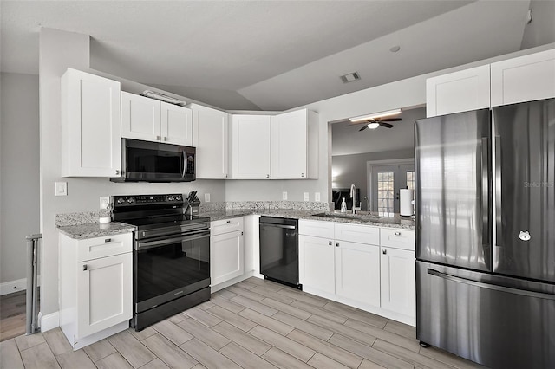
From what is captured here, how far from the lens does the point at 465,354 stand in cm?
180

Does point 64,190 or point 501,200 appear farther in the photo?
point 64,190

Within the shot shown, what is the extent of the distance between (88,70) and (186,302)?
2567 mm

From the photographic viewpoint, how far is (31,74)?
315 centimetres

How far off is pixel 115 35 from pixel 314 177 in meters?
2.76

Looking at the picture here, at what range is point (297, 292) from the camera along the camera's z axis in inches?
121

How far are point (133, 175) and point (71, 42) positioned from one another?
4.52ft

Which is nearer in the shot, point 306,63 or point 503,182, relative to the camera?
point 503,182

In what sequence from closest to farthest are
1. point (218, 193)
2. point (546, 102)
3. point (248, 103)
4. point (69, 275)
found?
point (546, 102) → point (69, 275) → point (218, 193) → point (248, 103)

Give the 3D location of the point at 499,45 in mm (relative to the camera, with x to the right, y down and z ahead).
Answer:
(2410, -1514, 2736)

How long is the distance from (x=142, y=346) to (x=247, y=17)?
297 centimetres

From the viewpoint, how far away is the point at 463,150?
1812 mm

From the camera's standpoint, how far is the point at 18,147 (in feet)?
10.2

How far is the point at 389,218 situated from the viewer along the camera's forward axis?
9.25 feet

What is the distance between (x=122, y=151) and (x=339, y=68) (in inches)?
109

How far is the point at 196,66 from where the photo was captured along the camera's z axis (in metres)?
3.21

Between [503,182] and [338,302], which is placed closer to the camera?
[503,182]

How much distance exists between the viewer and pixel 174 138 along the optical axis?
2957mm

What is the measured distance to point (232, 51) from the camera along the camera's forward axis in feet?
9.44

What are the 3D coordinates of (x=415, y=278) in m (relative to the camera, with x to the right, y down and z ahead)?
(1.14, 0.77, 2.07)

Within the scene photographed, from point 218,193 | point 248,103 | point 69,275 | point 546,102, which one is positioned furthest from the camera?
point 248,103

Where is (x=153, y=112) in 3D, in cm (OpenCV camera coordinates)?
(-136, -80, 277)

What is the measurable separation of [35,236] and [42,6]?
6.36 ft
